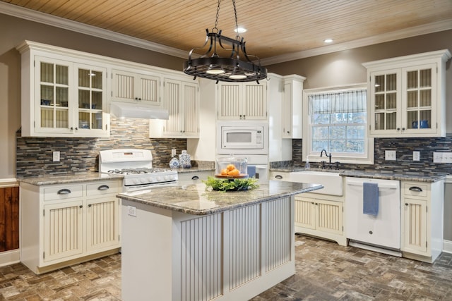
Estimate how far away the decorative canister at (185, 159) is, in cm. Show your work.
Endpoints: (183, 150), (185, 168)
Real size: about 28.5 cm
Size in the image = sqrt((185 - 183)^2 + (168 - 150)^2) = 18 px
Focal length: about 330 px
Depth = focal length * real size / size in the image = 330 * 28.5 / 18 = 522.5 cm
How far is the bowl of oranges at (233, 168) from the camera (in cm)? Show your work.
Endpoints: (216, 167), (247, 167)
Real size: about 27.8 cm
Size in the image = 247 - 216 = 31 px
Depth = focal length * real size / size in the image = 330 * 27.8 / 31 = 295.9 cm
